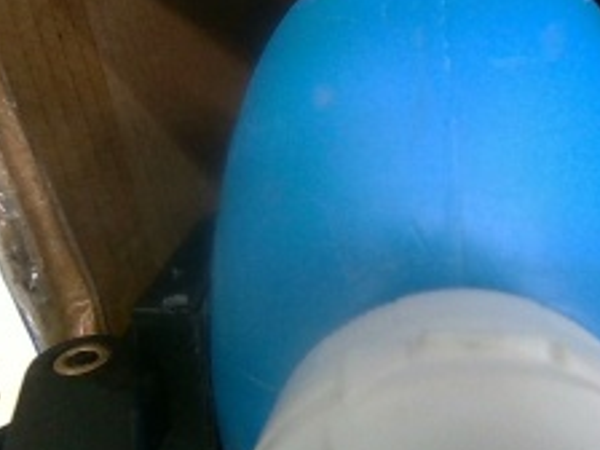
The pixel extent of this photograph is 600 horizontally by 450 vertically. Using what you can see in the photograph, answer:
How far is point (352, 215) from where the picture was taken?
6.5 cm

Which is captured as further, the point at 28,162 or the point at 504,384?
the point at 28,162

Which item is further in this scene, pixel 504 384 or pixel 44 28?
pixel 44 28

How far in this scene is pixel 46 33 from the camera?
0.078 meters

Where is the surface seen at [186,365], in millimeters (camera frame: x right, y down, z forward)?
(-14, 17, 74)

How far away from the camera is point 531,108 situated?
6.4cm

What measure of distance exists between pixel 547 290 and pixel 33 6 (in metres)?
0.071

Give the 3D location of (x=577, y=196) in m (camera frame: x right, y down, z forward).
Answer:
(0.031, -0.003, 0.063)

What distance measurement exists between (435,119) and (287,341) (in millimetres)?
31

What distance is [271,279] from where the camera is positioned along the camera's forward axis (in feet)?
0.229

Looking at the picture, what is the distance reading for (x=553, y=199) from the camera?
6.3 cm

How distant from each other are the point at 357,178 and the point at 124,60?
5.1cm

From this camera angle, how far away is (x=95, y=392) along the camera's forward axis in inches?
2.50

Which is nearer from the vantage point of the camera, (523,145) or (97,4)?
(523,145)

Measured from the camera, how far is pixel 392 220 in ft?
0.210

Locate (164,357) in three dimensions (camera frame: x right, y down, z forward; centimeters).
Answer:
(-1.6, 1.6, 7.4)

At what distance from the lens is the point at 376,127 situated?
0.066m

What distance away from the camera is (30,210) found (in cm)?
7.0

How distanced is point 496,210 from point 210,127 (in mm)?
65

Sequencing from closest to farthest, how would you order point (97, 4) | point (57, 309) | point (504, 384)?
point (504, 384) → point (57, 309) → point (97, 4)

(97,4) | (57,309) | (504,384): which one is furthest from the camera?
(97,4)

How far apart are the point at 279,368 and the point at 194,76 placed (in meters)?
0.068
